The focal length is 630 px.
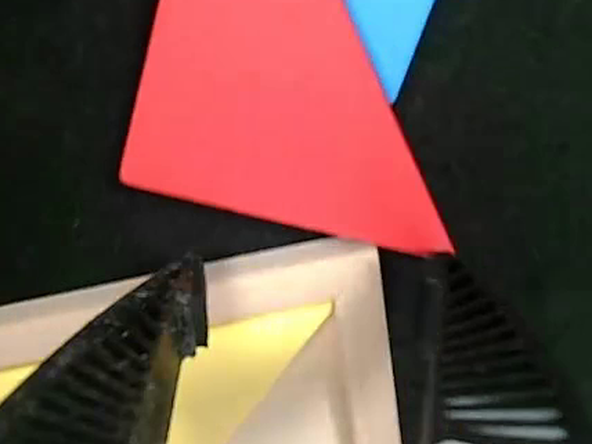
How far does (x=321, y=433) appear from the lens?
157 mm

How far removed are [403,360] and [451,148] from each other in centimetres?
5.3

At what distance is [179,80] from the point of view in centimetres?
11.6

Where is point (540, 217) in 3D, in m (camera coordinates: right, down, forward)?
(0.055, -0.001, 0.147)

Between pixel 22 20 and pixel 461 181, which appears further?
pixel 461 181

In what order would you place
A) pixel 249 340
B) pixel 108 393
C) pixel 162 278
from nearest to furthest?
1. pixel 108 393
2. pixel 162 278
3. pixel 249 340

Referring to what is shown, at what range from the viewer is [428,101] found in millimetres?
131

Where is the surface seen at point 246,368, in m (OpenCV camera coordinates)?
(-0.011, 0.032, 0.141)

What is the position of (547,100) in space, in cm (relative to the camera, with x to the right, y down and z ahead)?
(5.3, -2.6, 13.6)

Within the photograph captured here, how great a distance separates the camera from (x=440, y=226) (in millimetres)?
138

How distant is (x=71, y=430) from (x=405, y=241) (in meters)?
0.080

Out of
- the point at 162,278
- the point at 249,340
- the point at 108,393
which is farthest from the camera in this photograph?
the point at 249,340

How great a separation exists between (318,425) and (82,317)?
0.064 meters

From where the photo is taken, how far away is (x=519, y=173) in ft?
0.465

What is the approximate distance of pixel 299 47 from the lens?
11.7 cm

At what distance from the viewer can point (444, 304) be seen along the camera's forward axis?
0.373 feet

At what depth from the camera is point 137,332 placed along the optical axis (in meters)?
0.103

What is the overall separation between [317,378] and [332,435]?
1.7cm

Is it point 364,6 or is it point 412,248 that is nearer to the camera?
point 364,6

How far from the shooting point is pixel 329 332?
143mm

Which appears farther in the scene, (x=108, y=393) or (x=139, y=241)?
(x=139, y=241)

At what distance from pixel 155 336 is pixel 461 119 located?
7.7 cm
